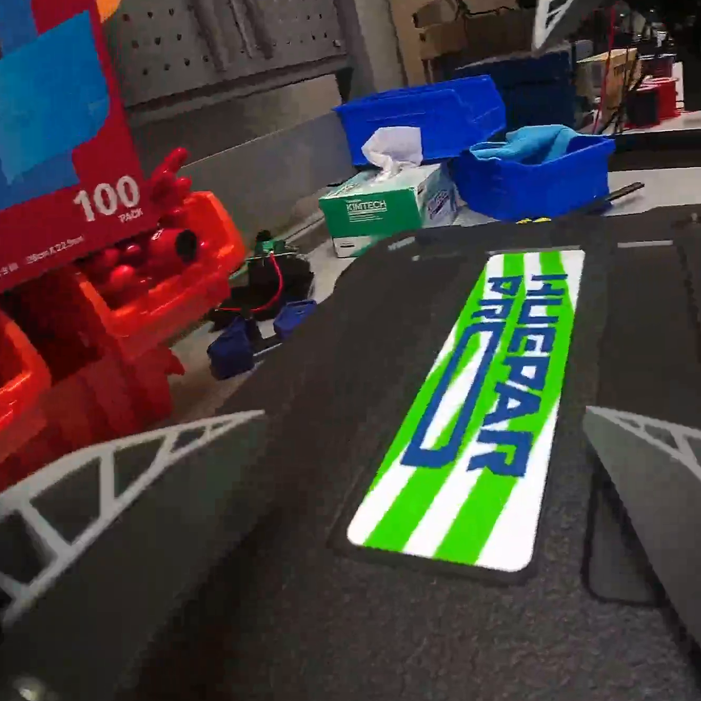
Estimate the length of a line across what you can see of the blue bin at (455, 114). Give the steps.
Physical size ≈ 8.5 cm
Edges: (416, 86), (429, 160)
Size in pixels = sqrt((429 - 416)^2 + (160 - 86)^2) = 75 px
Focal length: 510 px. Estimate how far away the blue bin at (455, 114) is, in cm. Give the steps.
Distance from the camera = focal length * physical size / size in pixels = 510 * 8.5 / 75 = 57.8 cm
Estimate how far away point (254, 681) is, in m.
0.084
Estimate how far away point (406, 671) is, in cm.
8.1
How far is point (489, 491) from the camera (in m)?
0.115
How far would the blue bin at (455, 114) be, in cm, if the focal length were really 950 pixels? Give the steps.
Distance from the camera = focal length * physical size / size in pixels = 950 * 8.5 / 75 = 107.7 cm
